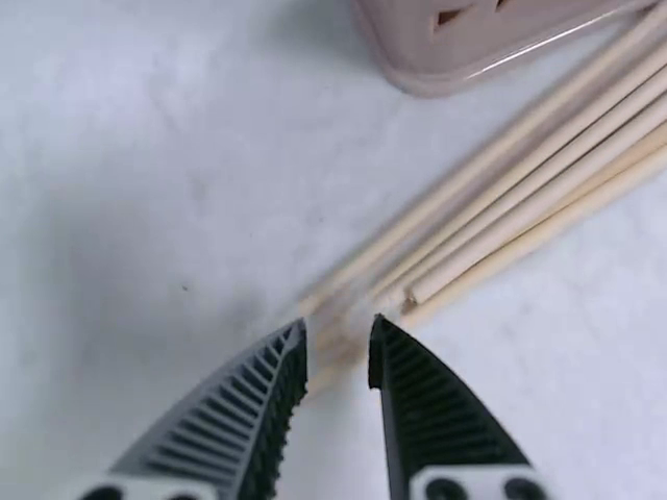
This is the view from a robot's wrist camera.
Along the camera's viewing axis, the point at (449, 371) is 0.106 m out.
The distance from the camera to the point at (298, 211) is 0.159 m.
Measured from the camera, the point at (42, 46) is 0.186 m away.
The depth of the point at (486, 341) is 0.144 m.
